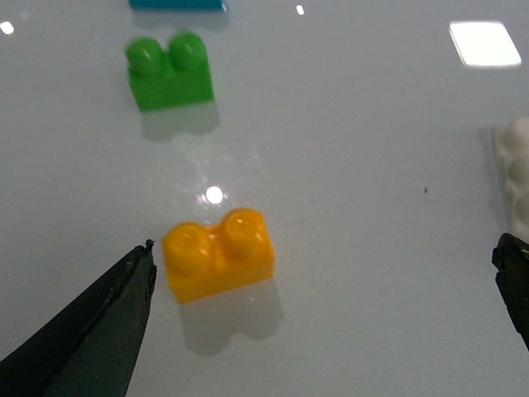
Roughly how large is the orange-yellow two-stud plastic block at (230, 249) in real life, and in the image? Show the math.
Real span ≈ 5.9 cm
Endpoints: (166, 268), (269, 239)
Span in the image = √((269 − 166)² + (268 − 239)²) = 107 px
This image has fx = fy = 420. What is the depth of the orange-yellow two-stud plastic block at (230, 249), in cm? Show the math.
Depth = focal length × real span ÷ span in the image = 420 × 5.9 ÷ 107 = 23.2 cm
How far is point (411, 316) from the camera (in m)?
0.267
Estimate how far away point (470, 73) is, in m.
0.397
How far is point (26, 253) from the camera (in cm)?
28.4
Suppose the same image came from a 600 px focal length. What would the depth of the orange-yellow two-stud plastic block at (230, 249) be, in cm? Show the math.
Depth = focal length × real span ÷ span in the image = 600 × 5.9 ÷ 107 = 33.1 cm
